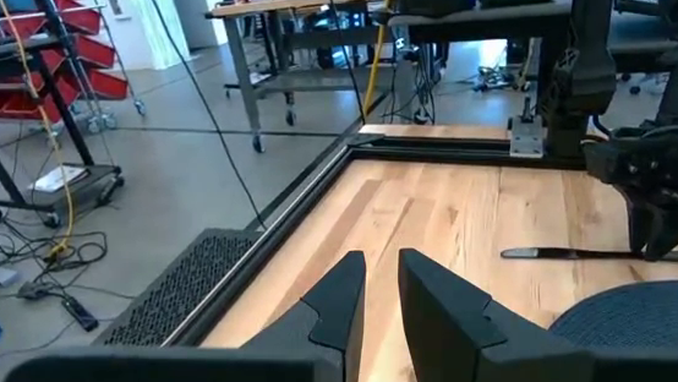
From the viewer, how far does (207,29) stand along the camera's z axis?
5.523m

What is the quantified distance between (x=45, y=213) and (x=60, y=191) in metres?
0.154

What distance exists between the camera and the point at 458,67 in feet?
12.747

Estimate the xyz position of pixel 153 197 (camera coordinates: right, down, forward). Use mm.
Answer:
(-1171, 44, 2520)

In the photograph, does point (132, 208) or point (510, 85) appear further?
point (510, 85)

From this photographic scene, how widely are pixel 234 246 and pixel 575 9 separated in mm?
803

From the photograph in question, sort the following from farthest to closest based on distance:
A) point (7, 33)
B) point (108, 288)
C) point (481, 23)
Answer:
point (7, 33), point (108, 288), point (481, 23)

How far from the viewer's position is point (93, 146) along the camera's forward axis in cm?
350.8

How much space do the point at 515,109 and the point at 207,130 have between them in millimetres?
2542

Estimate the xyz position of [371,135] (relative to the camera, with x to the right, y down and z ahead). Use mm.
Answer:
(67, -114, 819)

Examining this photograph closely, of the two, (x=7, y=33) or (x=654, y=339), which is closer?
(x=654, y=339)

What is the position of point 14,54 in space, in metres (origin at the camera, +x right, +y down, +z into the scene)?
(-1.773, -0.744, 2.197)

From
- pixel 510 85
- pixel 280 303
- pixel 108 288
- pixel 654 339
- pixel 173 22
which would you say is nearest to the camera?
pixel 654 339

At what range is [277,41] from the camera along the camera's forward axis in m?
3.173

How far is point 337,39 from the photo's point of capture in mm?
3055

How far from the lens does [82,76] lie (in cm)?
345.1

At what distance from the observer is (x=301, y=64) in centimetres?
350.6

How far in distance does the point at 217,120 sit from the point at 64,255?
184.8cm

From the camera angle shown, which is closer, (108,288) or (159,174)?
(108,288)

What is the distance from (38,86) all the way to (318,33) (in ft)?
6.738

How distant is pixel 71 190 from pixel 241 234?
79.16 inches

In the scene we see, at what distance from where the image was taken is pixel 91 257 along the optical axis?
6.627 ft

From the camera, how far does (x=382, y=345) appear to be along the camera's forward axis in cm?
38.6
